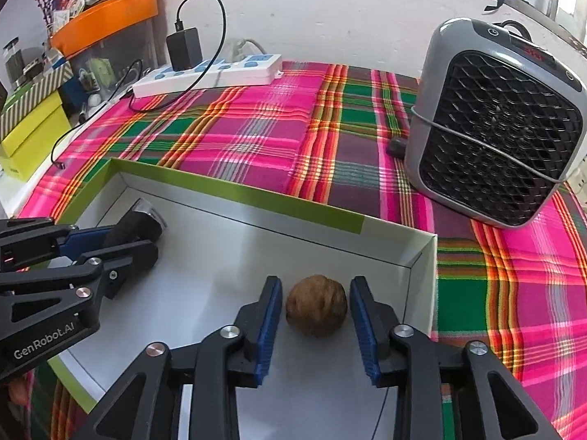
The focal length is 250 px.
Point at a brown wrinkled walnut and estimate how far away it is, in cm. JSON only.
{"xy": [316, 305], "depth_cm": 10.2}
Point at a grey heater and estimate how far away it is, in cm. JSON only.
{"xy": [500, 118], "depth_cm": 10.3}
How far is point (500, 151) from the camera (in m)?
0.113
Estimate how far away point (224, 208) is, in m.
0.151
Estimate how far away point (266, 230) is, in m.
0.154
